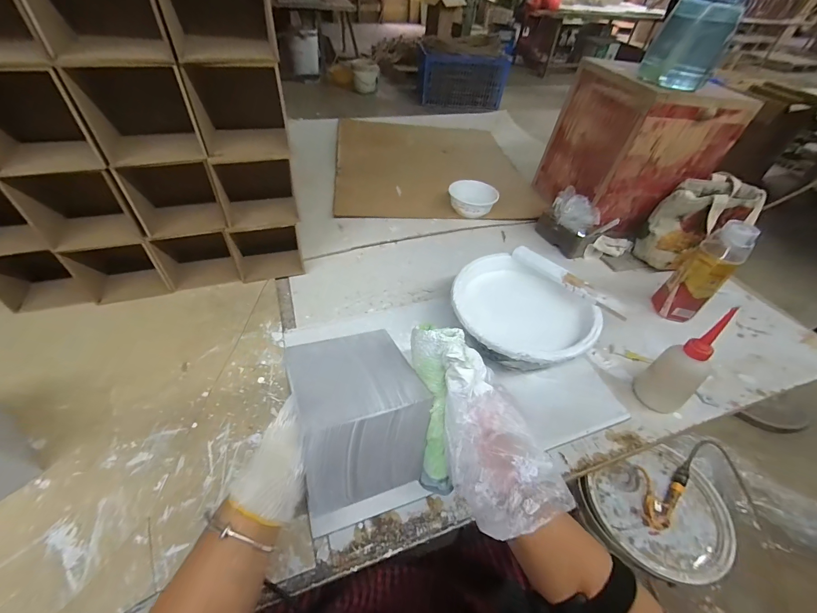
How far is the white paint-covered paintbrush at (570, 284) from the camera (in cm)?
56.1
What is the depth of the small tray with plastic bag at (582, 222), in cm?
77.1
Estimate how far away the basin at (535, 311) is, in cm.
55.0
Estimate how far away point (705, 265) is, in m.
0.581
